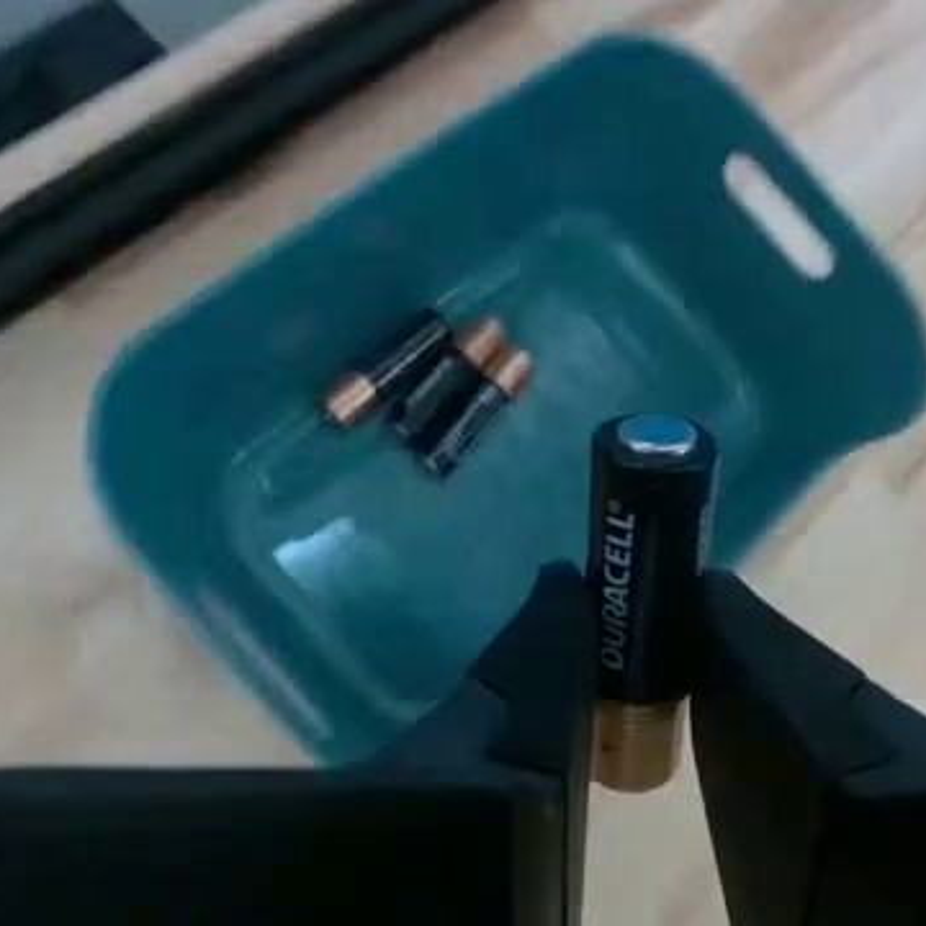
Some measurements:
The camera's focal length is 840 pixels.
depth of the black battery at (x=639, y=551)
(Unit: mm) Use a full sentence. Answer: The black battery at (x=639, y=551) is at a depth of 91 mm.
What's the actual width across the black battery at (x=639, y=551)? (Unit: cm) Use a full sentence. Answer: The span of the black battery at (x=639, y=551) from edge to edge is 1.2 cm.
